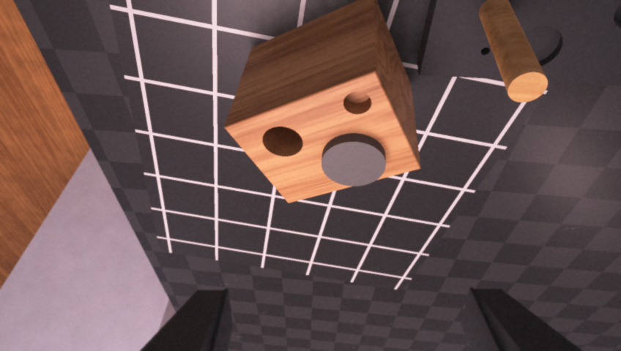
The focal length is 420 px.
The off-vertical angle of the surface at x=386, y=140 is 90°.
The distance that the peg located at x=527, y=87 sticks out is 6.6 cm.
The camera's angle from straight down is 48°.
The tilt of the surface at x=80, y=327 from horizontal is 90°.
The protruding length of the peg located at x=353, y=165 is 0.6 cm.
